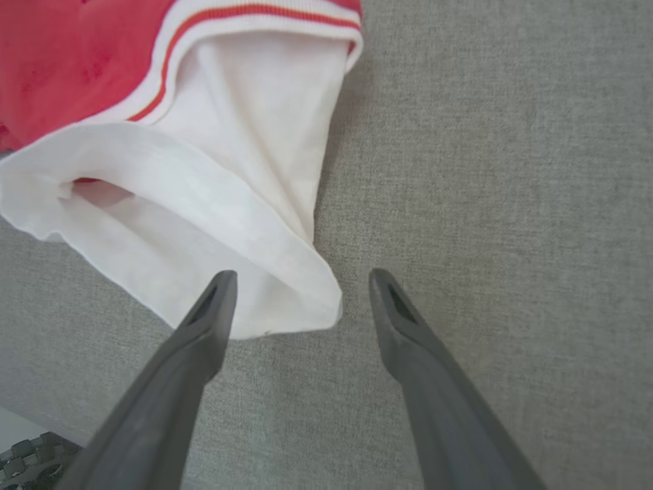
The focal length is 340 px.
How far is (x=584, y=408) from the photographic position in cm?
10.2

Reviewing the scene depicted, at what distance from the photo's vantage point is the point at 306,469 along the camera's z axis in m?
0.12

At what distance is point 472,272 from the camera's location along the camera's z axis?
113 mm

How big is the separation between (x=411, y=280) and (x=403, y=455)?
0.197ft

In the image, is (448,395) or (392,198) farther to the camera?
(392,198)

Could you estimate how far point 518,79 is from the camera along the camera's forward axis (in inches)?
4.73

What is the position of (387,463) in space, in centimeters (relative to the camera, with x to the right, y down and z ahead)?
(2.1, 7.6, 11.5)

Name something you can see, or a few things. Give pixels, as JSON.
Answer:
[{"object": "white sleeve", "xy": [206, 184]}]

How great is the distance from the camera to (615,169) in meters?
0.11

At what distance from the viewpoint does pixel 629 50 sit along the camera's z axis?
4.48 inches

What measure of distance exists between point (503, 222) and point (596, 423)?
2.64 inches

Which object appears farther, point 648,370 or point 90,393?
point 90,393

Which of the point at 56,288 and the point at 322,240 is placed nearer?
the point at 322,240

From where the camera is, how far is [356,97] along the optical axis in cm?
13.4

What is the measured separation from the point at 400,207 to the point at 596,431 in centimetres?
9.2

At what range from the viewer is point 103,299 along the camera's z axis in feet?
0.50

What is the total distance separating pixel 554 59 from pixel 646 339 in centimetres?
9.8

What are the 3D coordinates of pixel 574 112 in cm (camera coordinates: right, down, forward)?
(8.4, -4.5, 11.3)
